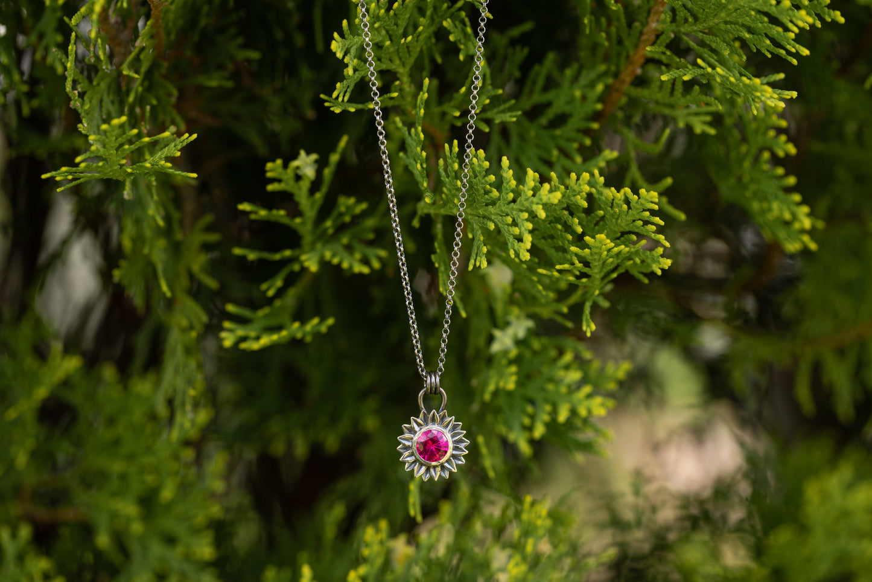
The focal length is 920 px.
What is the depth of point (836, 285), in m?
0.32
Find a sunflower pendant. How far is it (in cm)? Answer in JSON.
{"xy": [432, 445], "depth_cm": 22.1}
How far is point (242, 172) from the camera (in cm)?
29.0
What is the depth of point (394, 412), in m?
0.31
